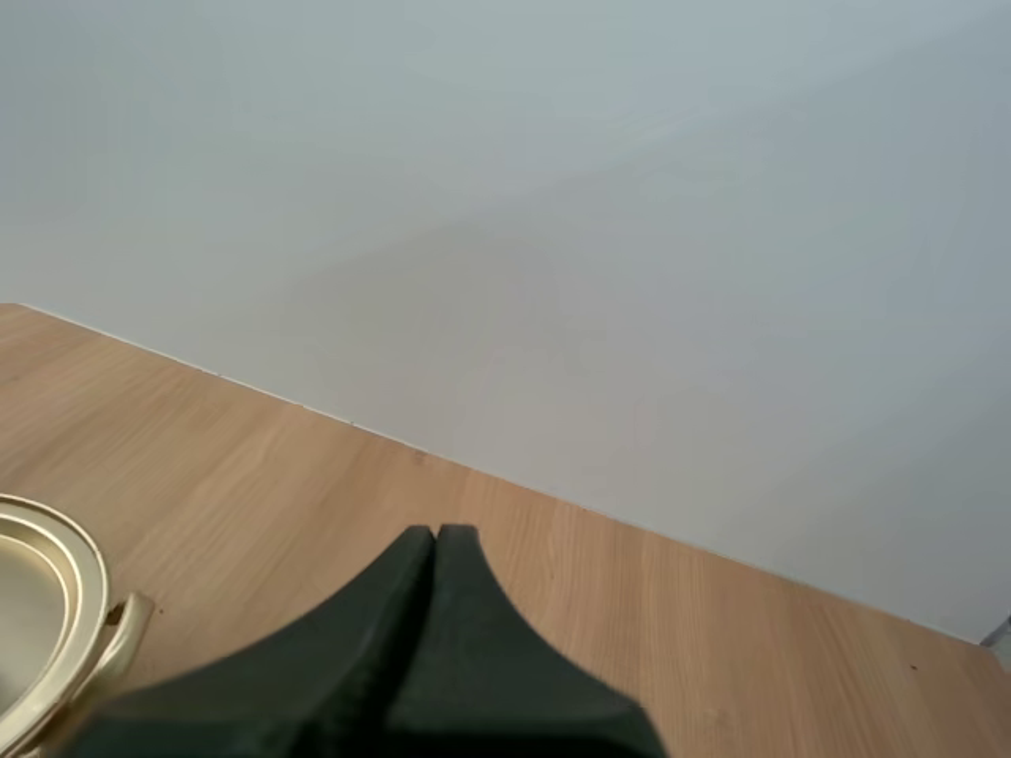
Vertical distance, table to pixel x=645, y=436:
9.1 centimeters.
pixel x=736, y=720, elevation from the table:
0.0 centimeters.
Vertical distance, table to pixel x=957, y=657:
0.0 centimeters.
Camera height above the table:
35.8 centimeters.
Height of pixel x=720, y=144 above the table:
31.9 centimeters.
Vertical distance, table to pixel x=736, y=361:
18.1 centimeters.
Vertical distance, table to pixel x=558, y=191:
25.7 centimeters.
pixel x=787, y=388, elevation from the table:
17.3 centimeters.
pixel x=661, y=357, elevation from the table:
16.3 centimeters.
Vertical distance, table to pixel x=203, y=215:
15.1 centimeters.
